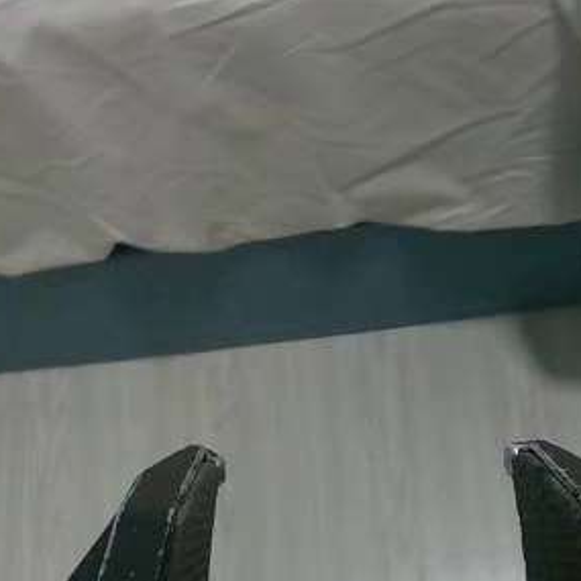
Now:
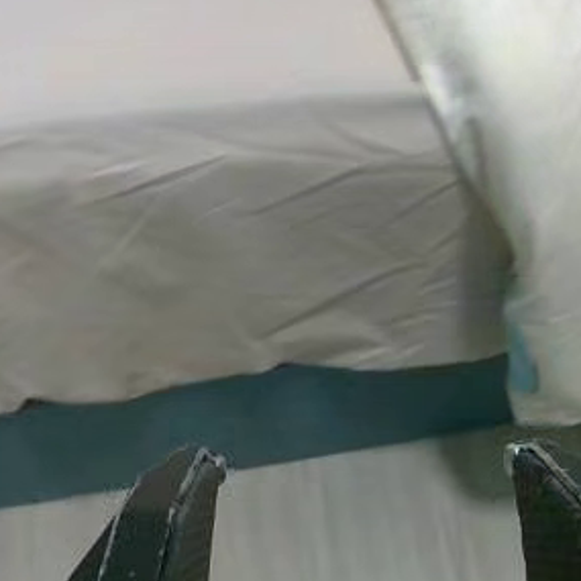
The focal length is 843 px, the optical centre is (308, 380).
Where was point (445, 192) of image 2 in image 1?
[539, 29]
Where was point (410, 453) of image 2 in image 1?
[489, 328]
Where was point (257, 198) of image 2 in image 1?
[343, 34]
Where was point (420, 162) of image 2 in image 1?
out of view
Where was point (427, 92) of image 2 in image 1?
out of view
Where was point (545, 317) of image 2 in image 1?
out of view
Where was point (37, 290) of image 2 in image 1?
[124, 129]
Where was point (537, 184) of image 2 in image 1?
out of view
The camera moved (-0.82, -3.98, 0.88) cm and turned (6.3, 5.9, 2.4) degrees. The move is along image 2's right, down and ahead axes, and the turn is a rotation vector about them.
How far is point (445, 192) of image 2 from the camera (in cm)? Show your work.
Match in image 1: (539, 29)
Lens distortion: small
Corrected for the turn = (539, 29) rotated by (-6.3, -5.9, -2.4) degrees = (429, 133)
Disparity in y = 133 - 192 = -59 px
Pixels from centre = 133 - 380 = -247 px
Depth = (focal length * move down - pixels from centre * move ahead) / disparity = (843 * (-3.98) - (-247) * 0.88) / (-59) = (-3355.14 - (-217.36)) / (-59) = -3137.78 / (-59) = 53.2 cm
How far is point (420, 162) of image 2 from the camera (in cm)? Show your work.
Match in image 1: out of view, so can't triangulate
Depth by eye: about 50.4 cm
